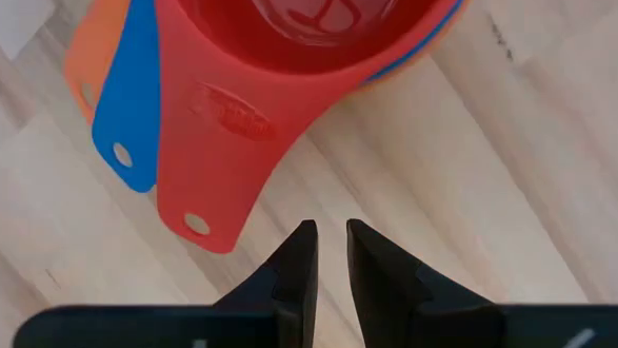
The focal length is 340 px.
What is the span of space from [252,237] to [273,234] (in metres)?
0.011

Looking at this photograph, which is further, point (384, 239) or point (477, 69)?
point (477, 69)

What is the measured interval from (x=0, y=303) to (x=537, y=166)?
30.8 centimetres

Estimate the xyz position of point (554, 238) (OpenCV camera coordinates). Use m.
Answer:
(0.097, 0.026, 0.136)

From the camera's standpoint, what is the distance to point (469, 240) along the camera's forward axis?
143 millimetres

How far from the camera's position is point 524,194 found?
0.134 m

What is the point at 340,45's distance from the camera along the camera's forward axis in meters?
0.121

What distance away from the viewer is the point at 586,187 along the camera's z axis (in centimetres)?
12.9

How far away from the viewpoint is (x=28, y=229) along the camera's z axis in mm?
193

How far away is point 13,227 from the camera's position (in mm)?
195

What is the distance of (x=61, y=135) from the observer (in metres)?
0.173

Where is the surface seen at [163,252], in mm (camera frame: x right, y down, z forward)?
(-76, 41, 177)

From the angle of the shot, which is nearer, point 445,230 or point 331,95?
point 331,95

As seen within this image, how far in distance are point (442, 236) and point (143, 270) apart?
0.153 m

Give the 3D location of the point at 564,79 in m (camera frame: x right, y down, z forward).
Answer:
(0.092, -0.034, 0.123)

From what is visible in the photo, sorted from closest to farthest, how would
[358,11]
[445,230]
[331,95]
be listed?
[331,95]
[358,11]
[445,230]

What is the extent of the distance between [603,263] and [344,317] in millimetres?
108

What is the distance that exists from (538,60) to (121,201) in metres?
0.195

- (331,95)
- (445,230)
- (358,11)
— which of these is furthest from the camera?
(445,230)

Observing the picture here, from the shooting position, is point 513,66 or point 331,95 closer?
point 331,95

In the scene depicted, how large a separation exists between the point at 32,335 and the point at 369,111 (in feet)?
0.409

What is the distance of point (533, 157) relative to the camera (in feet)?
0.429

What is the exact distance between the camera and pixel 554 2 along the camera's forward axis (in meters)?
0.118
